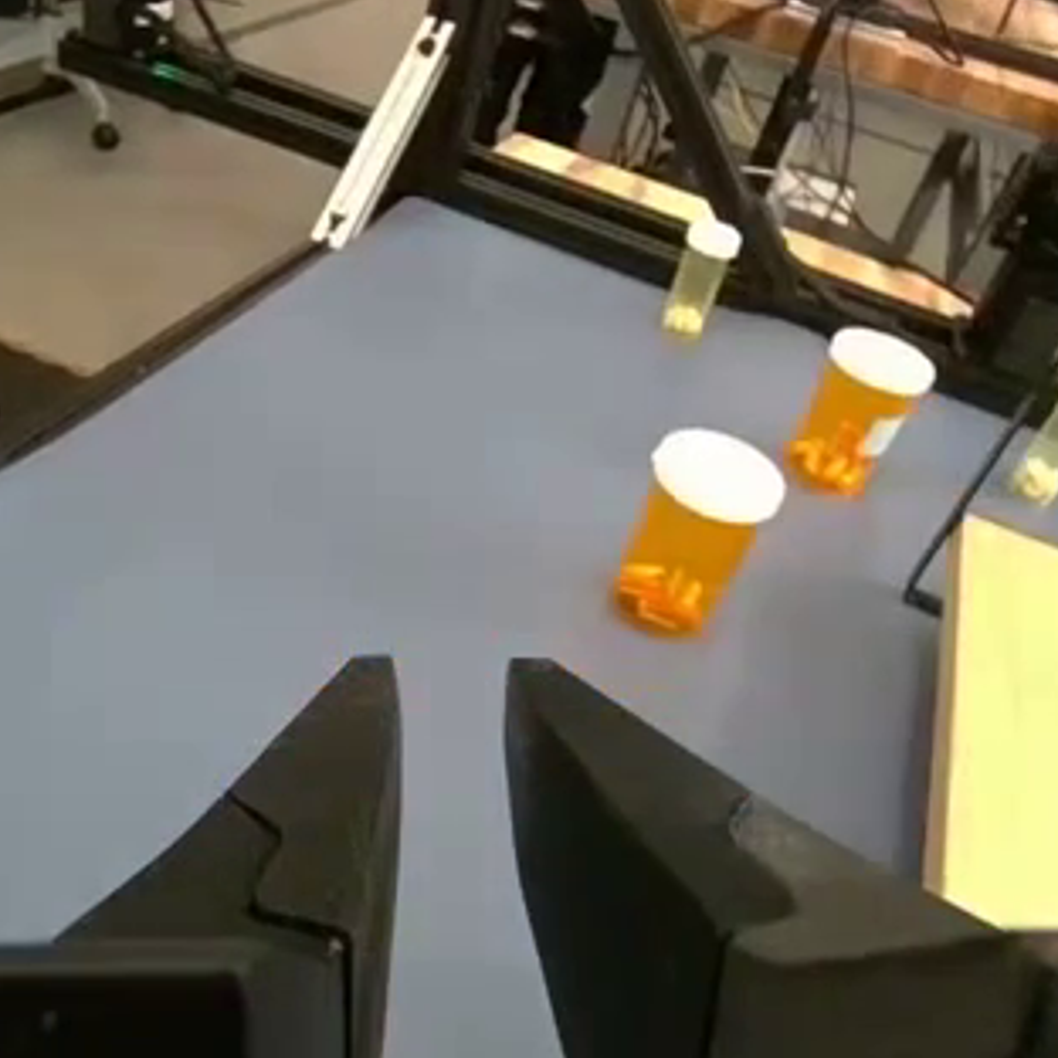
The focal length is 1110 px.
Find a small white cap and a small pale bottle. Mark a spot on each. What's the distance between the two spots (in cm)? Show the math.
Small white cap: at (720, 473), depth ≈ 38.2 cm
Small pale bottle: at (710, 235), depth ≈ 58.1 cm
Difference in the image plane ≈ 14.7 cm
Depth difference = 58.1 − 38.2 = 19.9 cm
Distance = √(difference in the image plane² + depth difference²) = √(14.7² + 19.9²) = 24.7 cm
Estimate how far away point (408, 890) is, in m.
0.321
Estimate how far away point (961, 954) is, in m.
0.043
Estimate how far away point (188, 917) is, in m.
0.060
